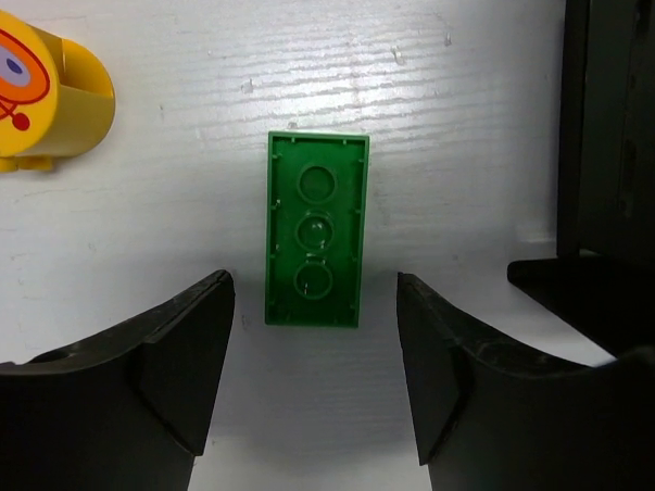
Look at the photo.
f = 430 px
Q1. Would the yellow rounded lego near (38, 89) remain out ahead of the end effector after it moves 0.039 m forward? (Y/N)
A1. N.

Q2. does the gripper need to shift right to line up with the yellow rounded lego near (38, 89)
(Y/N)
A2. N.

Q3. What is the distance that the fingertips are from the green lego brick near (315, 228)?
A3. ~0.020 m.

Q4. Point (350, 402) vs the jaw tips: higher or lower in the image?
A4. Lower.

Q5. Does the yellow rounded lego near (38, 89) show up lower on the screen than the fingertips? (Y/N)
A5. N.

